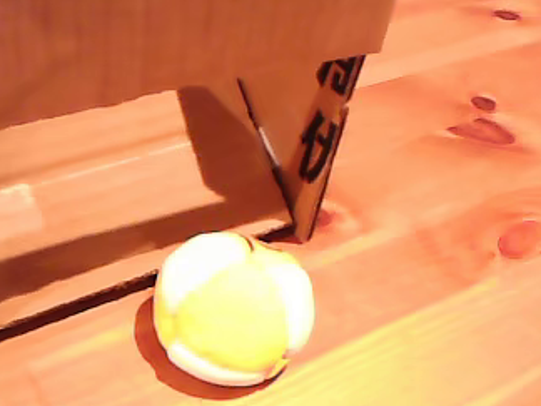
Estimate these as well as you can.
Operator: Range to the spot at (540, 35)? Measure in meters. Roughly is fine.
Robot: 0.51 meters or so.
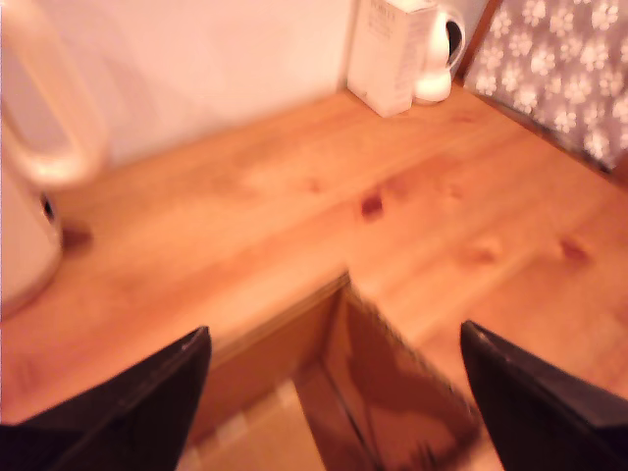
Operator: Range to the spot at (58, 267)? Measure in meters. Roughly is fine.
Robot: 0.38 meters or so.
